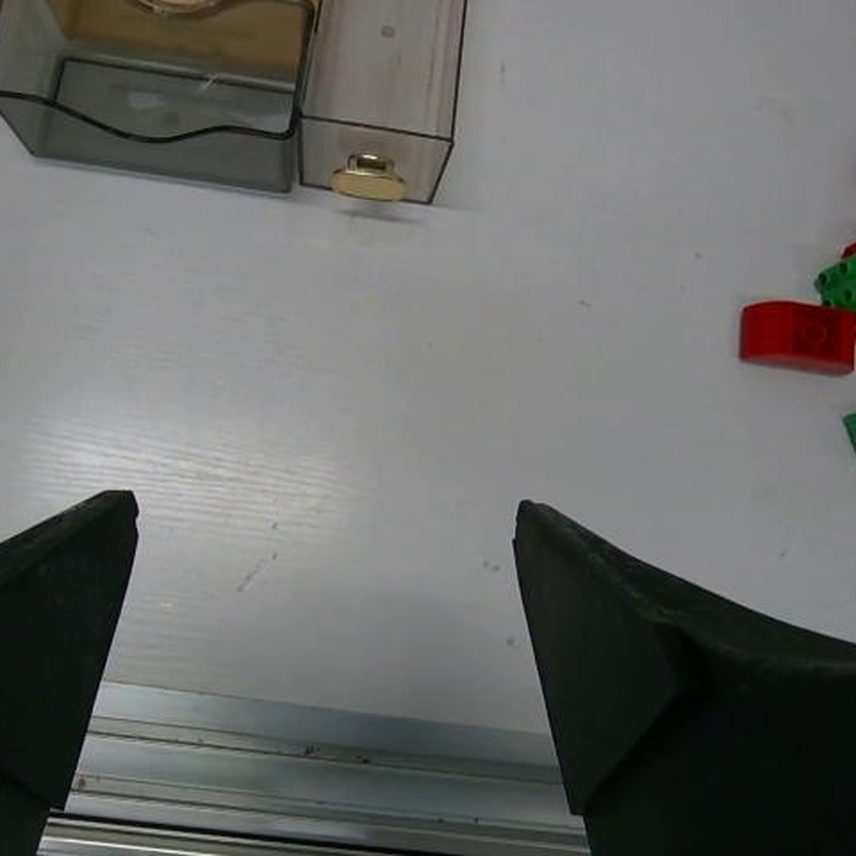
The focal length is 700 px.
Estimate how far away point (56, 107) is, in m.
0.35
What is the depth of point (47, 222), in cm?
39.5
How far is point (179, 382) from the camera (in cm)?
38.4
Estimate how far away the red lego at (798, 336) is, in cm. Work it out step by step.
Real size ≈ 3.7 cm
Edge pixels: (794, 369), (803, 303)
Size in pixels = sqrt((803 - 794)^2 + (369 - 303)^2) = 67 px
Distance from the camera = focal length * real size / size in pixels = 700 * 3.7 / 67 = 38.7 cm
